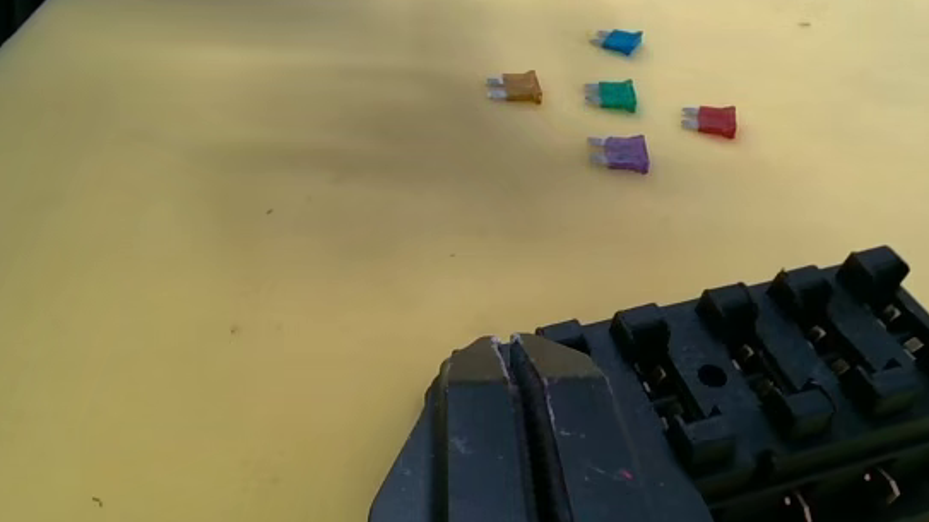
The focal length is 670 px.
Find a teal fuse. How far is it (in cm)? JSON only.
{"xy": [609, 93], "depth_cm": 24.6}
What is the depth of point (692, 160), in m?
0.225
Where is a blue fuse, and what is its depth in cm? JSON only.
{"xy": [621, 41], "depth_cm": 27.9}
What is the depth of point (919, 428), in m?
0.116
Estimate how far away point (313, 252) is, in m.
0.173
